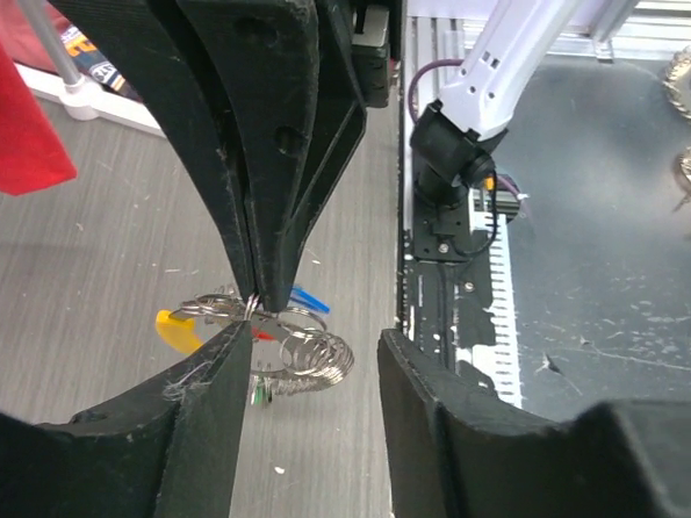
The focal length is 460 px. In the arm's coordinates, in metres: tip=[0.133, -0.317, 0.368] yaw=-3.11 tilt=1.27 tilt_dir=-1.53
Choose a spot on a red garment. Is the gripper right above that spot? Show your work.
Red garment: pixel (6, 145)
Where the gripper would land: (321, 425)
Offset right in the picture ≈ -0.270 m
Offset up in the picture ≈ 0.210 m
Picture right, in the arm's axes = (cos(yaw), sin(yaw)) = (cos(-3.11), sin(-3.11)) = (-1.000, -0.032)
Picture up, in the arm's axes = (-sin(yaw), cos(yaw)) = (0.032, -1.000)
Move = offset right × picture right + offset up × picture up = -0.270 × (-1.000, -0.032) + 0.210 × (0.032, -1.000) = (0.277, -0.201) m
New position = tip + move = (0.133, -0.317) + (0.277, -0.201) = (0.410, -0.518) m
Distance to move = √(0.277² + (-0.201)²) = 0.342 m
Lined up (within 0.02 m)? 0.342 ≥ 0.02, so no
